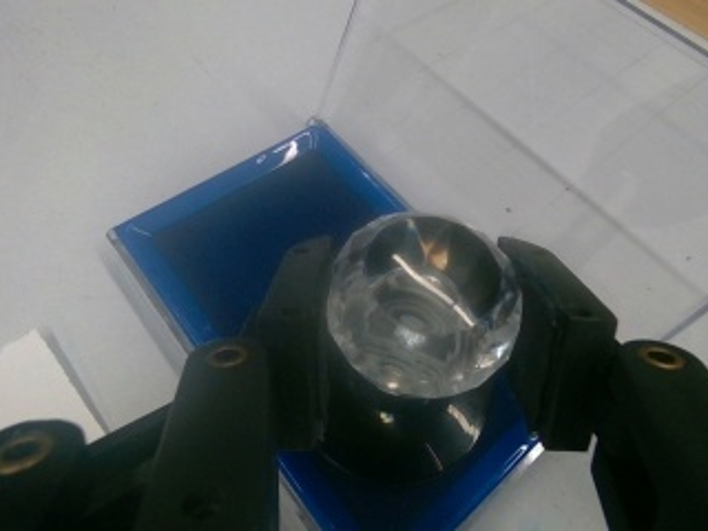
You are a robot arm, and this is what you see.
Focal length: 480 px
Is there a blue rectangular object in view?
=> Yes, there is.
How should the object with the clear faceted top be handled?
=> Grip it firmly and keep it upright.
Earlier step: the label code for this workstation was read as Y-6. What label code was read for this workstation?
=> The label code was Y-6.
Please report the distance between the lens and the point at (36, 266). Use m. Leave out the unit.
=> 0.167
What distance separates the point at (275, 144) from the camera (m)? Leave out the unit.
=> 0.181
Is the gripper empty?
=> No, it's holding something.
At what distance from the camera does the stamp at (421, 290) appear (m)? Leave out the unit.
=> 0.085
